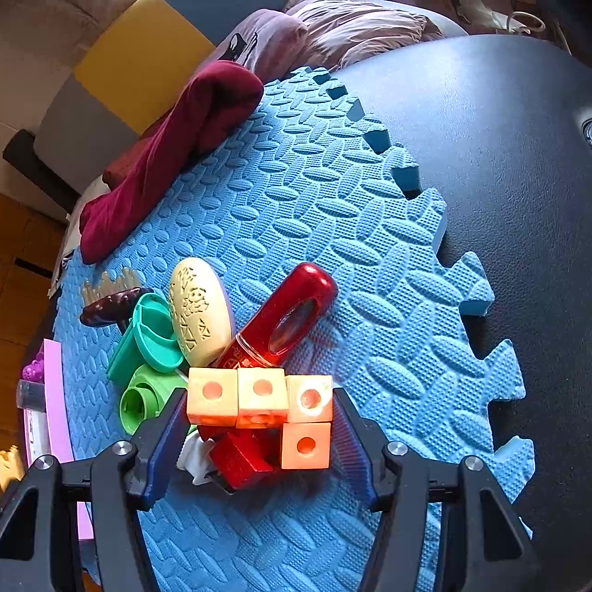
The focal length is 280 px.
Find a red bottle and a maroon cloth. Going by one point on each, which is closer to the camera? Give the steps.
Red bottle: at (265, 342), depth ≈ 12.6 cm
Maroon cloth: at (225, 93), depth ≈ 19.4 cm
Compare the depths: 12.6 < 19.4
Closer: red bottle
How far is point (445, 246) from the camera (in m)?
0.119
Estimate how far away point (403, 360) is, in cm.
11.1
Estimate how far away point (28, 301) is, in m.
0.984
